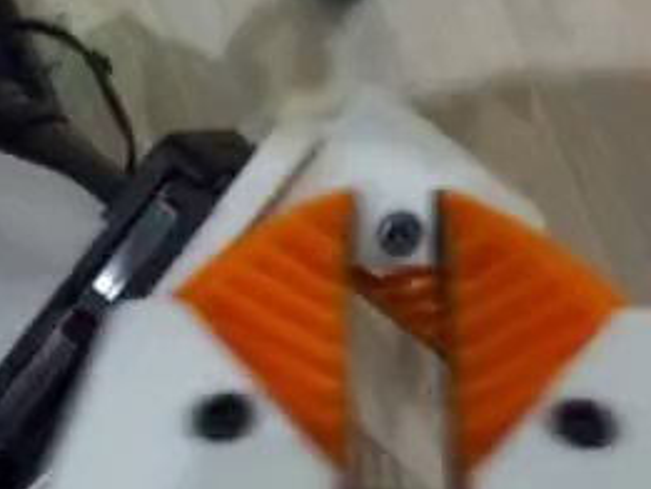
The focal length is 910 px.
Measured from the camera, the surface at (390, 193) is 20 cm away.
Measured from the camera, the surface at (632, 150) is 36 cm away.
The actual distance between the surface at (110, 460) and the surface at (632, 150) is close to 28 cm.
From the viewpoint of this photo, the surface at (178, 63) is 39 cm away.
